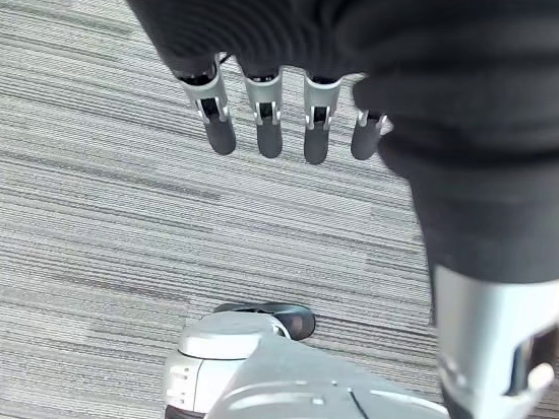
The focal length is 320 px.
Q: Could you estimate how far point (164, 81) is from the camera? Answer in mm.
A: 614 mm.
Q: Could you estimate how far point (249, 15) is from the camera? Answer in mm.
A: 68 mm.
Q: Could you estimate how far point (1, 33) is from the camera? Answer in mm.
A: 600 mm.
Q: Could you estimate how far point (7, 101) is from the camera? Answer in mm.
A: 580 mm.
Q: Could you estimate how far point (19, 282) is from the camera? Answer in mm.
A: 523 mm.
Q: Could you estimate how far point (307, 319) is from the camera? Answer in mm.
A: 543 mm.
